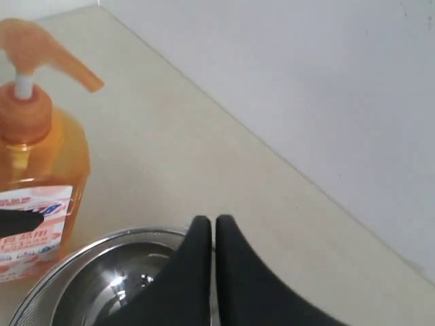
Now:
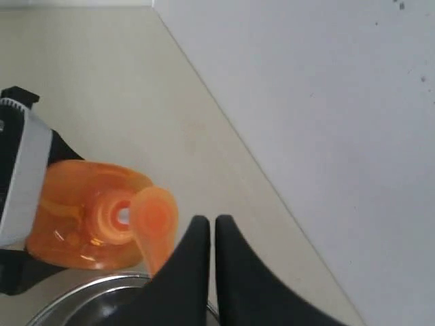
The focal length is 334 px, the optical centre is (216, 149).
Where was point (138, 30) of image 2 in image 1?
[90, 29]
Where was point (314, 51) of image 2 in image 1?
out of view
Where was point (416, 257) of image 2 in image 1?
[395, 148]
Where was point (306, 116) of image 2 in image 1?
[262, 52]
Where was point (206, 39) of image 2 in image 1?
[155, 16]
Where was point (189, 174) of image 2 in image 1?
[168, 144]
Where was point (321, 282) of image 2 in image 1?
[319, 208]
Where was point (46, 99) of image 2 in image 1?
hidden
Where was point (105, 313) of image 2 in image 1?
[104, 274]
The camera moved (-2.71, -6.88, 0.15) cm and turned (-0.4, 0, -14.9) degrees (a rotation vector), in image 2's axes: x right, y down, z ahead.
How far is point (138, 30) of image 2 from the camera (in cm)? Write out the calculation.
In image 1: (90, 29)
Lens distortion: small
Without the rotation = (90, 29) rotated by (0.4, 0, 14.9) degrees = (125, -2)
Shift in y = -2 - 30 = -32 px
Pixels from centre = -2 - 149 = -151 px
Depth = (focal length × move down - pixels from centre × move ahead) / shift = (334 × (-6.88) - (-151) × 0.15) / (-32) = (-2297.92 - (-22.65)) / (-32) = -2275.27 / (-32) = 71.1 cm
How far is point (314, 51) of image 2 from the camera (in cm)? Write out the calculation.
In image 1: out of view, so can't triangulate
Depth by eye ≈ 41.8 cm
